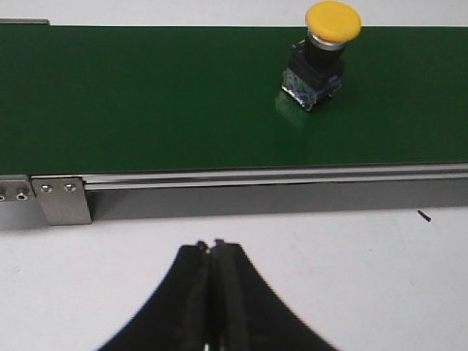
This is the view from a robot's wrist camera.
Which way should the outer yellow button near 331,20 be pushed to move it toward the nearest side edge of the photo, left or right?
right
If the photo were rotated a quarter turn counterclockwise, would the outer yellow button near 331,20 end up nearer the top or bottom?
top
